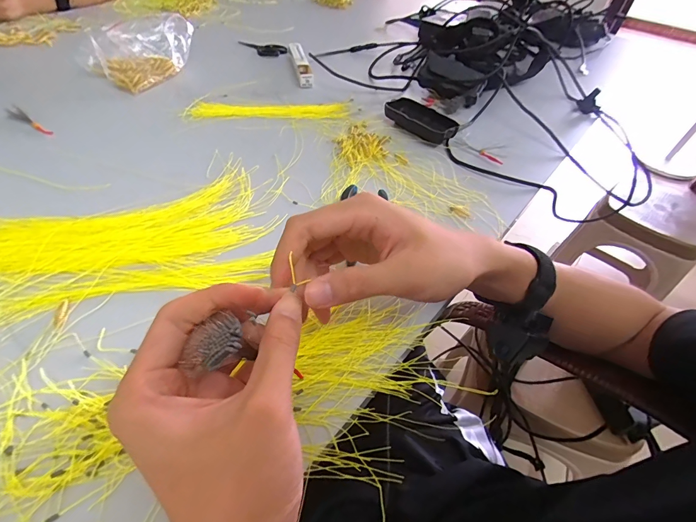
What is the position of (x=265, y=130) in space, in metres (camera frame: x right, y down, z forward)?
(-0.114, -0.181, 0.487)

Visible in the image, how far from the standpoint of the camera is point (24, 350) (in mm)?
247

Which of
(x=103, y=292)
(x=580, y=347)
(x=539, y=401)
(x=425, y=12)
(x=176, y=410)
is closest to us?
(x=176, y=410)

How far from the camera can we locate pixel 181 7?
86.8cm

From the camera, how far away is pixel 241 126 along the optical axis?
485 mm

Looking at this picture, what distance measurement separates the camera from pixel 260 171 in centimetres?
42.1

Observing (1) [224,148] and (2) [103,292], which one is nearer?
(2) [103,292]

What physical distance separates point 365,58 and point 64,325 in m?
0.698

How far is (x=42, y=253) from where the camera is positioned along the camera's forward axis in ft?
0.995

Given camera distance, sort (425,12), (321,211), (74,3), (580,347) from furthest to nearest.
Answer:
1. (425,12)
2. (74,3)
3. (580,347)
4. (321,211)

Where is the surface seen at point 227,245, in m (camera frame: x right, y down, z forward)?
(-0.113, -0.014, 0.330)

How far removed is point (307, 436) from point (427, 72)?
0.573 metres

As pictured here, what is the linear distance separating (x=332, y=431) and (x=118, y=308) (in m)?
0.191

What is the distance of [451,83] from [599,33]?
62.2 centimetres

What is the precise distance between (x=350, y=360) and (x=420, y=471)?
204mm

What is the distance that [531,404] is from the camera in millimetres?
577

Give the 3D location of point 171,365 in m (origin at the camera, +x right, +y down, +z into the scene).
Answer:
(-0.087, 0.051, 0.173)

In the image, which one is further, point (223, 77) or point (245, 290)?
point (223, 77)

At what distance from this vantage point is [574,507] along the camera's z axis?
315 millimetres

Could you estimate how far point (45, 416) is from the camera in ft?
0.711

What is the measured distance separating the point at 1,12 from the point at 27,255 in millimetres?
701

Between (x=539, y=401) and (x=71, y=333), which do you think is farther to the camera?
(x=539, y=401)

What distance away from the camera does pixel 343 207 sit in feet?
0.726
